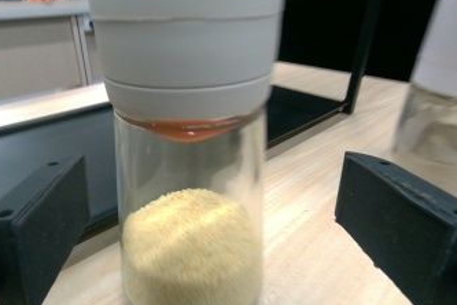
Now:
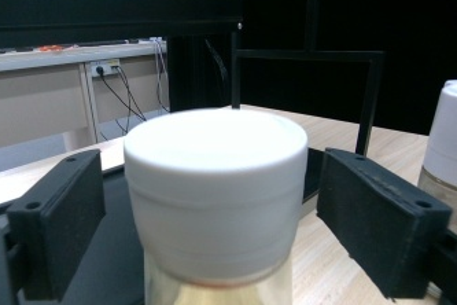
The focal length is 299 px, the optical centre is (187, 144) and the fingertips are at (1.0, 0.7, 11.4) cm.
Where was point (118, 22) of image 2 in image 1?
out of view
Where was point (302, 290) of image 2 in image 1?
[281, 206]
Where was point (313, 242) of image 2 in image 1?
[297, 168]
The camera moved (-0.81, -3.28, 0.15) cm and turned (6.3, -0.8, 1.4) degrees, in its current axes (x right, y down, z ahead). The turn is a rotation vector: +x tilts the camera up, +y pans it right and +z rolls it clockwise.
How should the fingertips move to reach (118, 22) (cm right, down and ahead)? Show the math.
Match in image 1: out of view, so can't triangulate
Depth ≈ 28.3 cm
Right of the camera = (x - centre x) · depth / focal length = (118 - 187) · 28.3 / 299 = -6.5 cm
Down from the camera = (y - centre y) · depth / focal length = (22 - 144) · 28.3 / 299 = -11.5 cm
From the fingertips = (right, down, depth) - fingertips = (-6.5, -11.5, 28.3) - (1.0, 0.7, 11.4) = (-7.5, -12.2, 16.9) cm
Between the fingers? no
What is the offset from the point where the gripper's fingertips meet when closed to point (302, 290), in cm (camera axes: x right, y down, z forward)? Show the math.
Match in image 1: (281, 206)
Lens distortion: small
Corrected for the turn = (281, 206) rotated by (-6.3, 0.8, -1.4) degrees = (290, 239)
Shift in y = 239 - 290 = -51 px
Pixels from centre = 239 - 144 = 95 px
Depth = (focal length · move down - pixels from centre · move ahead) / shift = (299 · (-3.28) - 95 · 0.15) / (-51) = (-980.72 - 14.25) / (-51) = -994.97 / (-51) = 19.5 cm
Right of the camera = (x - centre x) · depth / focal length = (302 - 187) · 19.5 / 299 = 7.5 cm
Down from the camera = (y - centre y) · depth / focal length = (290 - 144) · 19.5 / 299 = 9.5 cm
From the fingertips = (right, down, depth) - fingertips = (7.5, 9.5, 19.5) - (1.0, 0.7, 11.4) = (6.5, 8.8, 8.1) cm
Between the fingers? no
